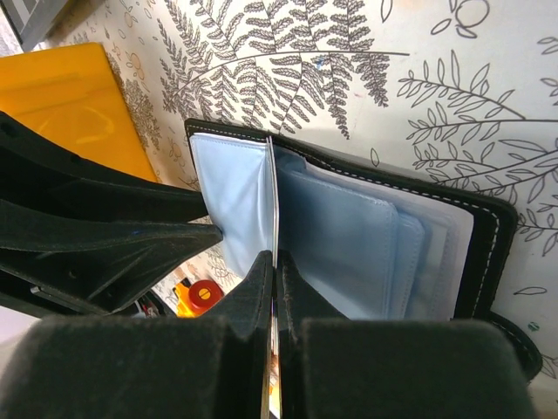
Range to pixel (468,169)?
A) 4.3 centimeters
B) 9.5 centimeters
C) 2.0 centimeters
B

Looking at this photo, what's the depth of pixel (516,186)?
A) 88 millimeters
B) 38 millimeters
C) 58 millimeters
A

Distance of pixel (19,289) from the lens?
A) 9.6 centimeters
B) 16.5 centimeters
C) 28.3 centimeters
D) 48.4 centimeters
B

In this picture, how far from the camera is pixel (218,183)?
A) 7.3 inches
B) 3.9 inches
A

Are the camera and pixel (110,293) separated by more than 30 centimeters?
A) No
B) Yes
A

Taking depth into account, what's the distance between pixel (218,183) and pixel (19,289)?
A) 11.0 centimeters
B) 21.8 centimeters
A

